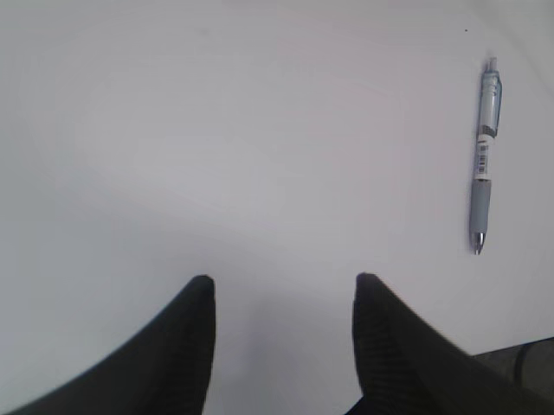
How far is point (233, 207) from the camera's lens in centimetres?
29.5

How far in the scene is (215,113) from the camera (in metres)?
0.298

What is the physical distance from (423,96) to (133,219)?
22.6 cm

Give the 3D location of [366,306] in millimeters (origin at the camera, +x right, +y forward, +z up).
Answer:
(22, 103, -27)

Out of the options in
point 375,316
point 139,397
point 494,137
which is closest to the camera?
point 139,397

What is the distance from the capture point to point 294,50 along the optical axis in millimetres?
309

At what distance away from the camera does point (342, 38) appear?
314mm

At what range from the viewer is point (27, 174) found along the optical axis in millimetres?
280

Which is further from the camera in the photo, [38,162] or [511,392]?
[38,162]

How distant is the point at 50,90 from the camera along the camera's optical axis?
28.5cm

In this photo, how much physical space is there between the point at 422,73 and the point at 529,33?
0.311 ft

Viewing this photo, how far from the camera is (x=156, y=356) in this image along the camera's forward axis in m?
0.078

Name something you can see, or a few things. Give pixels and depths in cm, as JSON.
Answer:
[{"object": "blue pen", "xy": [484, 165], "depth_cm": 31.3}]

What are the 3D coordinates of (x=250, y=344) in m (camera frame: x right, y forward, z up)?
(-0.018, 0.290, -0.103)

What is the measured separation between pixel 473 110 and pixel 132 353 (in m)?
0.314

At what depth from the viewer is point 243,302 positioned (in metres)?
0.291

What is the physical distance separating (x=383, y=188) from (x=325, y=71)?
9.5 centimetres
